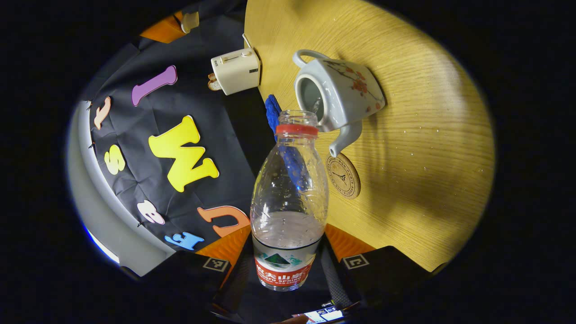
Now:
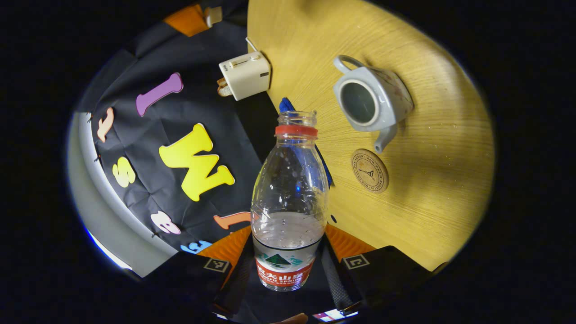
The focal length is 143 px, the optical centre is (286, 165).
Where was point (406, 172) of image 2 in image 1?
[378, 179]
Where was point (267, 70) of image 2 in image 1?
[256, 66]
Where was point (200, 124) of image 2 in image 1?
[189, 116]
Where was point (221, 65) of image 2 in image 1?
[213, 60]
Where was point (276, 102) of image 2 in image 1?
[264, 99]
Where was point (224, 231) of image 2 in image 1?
[207, 224]
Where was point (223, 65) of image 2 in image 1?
[214, 60]
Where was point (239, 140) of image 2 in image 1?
[224, 134]
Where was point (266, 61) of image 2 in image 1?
[256, 58]
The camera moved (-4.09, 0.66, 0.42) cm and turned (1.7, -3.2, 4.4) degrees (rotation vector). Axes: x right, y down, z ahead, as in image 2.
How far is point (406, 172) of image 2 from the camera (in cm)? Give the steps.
Match in image 1: (378, 179)
Lens distortion: too large to triangulate
Depth by eye ≈ 16.3 cm
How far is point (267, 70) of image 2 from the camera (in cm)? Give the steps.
Match in image 1: (256, 66)
Lens distortion: too large to triangulate
Depth by eye ≈ 34.1 cm
